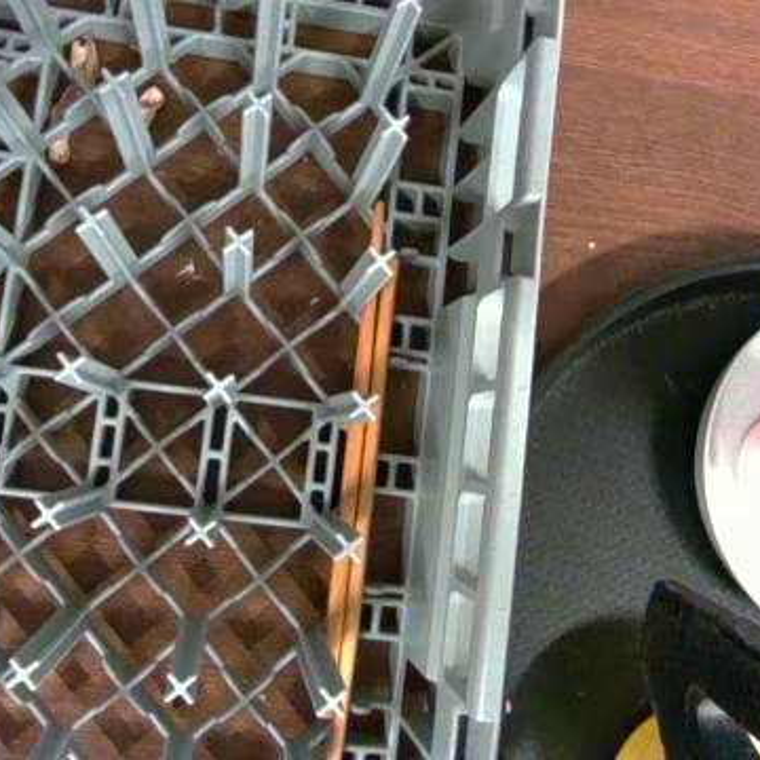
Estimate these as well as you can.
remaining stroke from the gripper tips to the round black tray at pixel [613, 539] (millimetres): 208
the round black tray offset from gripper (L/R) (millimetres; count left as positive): -155
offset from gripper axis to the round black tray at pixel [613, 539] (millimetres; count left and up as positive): [-155, -154]
